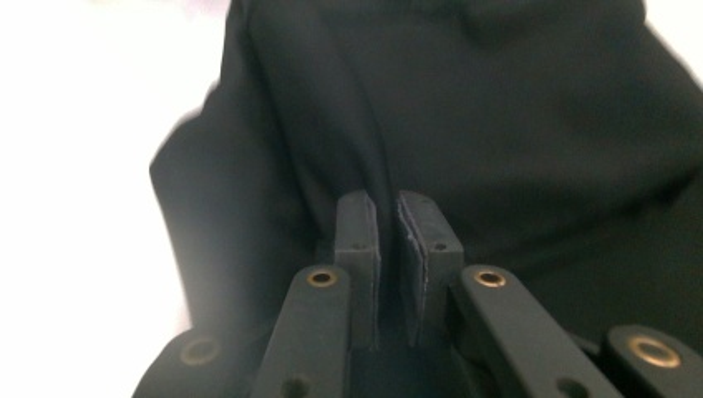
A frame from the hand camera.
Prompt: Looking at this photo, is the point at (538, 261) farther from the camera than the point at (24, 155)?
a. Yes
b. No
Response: b

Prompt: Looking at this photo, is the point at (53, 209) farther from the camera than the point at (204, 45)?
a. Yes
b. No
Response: b

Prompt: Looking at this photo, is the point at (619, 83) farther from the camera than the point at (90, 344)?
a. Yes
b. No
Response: a

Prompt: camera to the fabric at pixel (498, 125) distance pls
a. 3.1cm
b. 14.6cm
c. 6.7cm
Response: b

